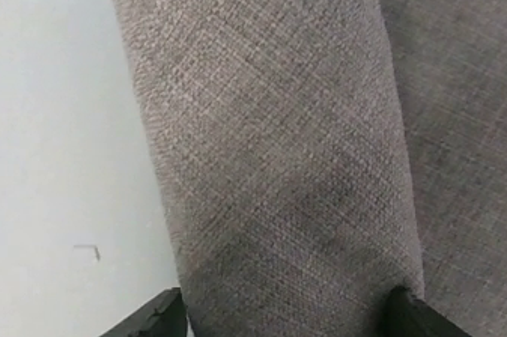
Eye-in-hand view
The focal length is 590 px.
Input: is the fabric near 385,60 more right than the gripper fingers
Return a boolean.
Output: True
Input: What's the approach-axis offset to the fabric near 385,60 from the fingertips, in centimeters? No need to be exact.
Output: 3
